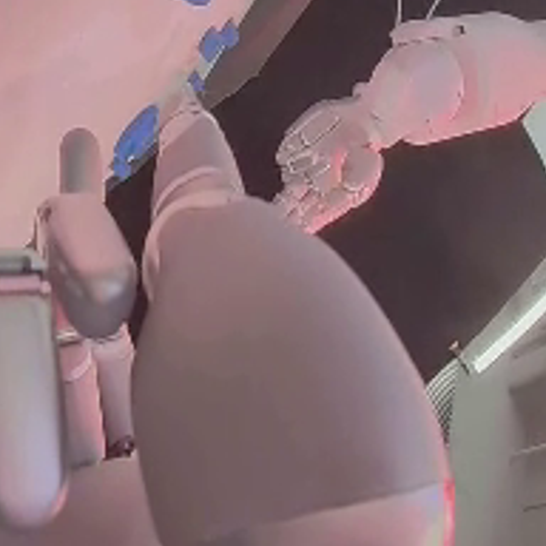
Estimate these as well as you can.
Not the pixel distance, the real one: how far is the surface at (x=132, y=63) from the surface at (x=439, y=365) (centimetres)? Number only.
124.1
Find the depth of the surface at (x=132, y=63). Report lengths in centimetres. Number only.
24.3
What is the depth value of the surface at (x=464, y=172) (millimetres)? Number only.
1043
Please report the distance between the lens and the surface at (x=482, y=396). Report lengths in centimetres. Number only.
242.0
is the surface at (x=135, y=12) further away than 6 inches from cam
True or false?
true
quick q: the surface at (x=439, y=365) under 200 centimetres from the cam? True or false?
true
